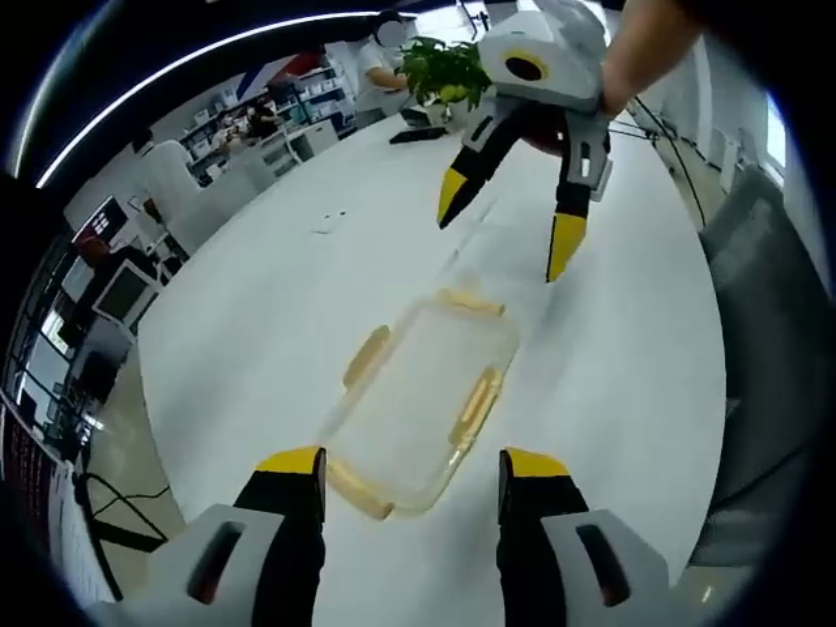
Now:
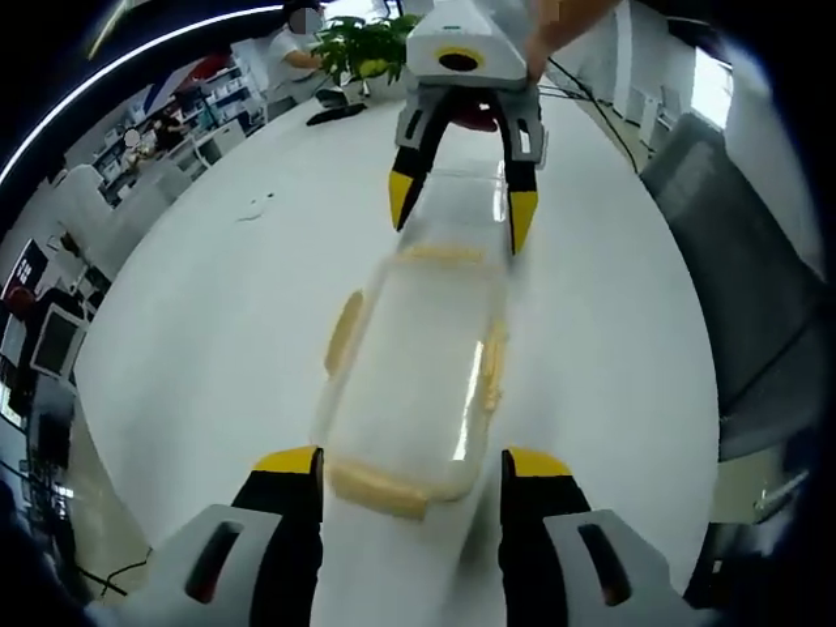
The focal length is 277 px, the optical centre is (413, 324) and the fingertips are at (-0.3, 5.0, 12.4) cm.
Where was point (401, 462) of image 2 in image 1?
[381, 473]
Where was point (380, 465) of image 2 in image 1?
[365, 472]
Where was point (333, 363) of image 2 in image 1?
[351, 381]
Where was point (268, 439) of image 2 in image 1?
[287, 431]
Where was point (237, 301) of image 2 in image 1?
[294, 307]
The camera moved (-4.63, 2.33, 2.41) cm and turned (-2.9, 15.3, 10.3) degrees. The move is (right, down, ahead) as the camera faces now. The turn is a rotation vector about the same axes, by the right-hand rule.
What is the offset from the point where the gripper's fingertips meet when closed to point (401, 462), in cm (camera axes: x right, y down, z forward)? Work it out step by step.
Match in image 1: (381, 473)
Lens distortion: large, but it has little effect on this depth
Corrected for the turn = (381, 473) rotated by (2.9, -15.3, -10.3) degrees = (332, 473)
Shift in x = 332 - 401 = -69 px
Pixels from centre = 332 - 413 = -81 px
Depth = (focal length * move right - pixels from centre * move ahead) / shift = (277 * (-4.63) - (-81) * 2.41) / (-69) = (-1282.51 - (-195.21)) / (-69) = -1087.3 / (-69) = 15.8 cm
Right of the camera ~ -0.7 cm
Down from the camera ~ 8.7 cm
From the fingertips = (right, down, depth) - fingertips = (-0.7, 8.7, 15.8) - (-0.3, 5.0, 12.4) = (-0.4, 3.7, 3.4) cm
Is that point where the fingertips would close? no
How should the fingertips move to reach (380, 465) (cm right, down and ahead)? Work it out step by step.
Match in image 1: (365, 472)
Lens distortion: large, but it has little effect on this depth
Corrected for the turn = (365, 472) rotated by (2.9, -15.3, -10.3) degrees = (315, 478)
Shift in x = 315 - 380 = -65 px
Pixels from centre = 315 - 413 = -98 px
Depth = (focal length * move right - pixels from centre * move ahead) / shift = (277 * (-4.63) - (-98) * 2.41) / (-65) = (-1282.51 - (-236.18)) / (-65) = -1046.33 / (-65) = 16.1 cm
Right of the camera ~ -2.1 cm
Down from the camera ~ 9.1 cm
From the fingertips = (right, down, depth) - fingertips = (-2.1, 9.1, 16.1) - (-0.3, 5.0, 12.4) = (-1.8, 4.1, 3.7) cm
Is that point where the fingertips would close? no
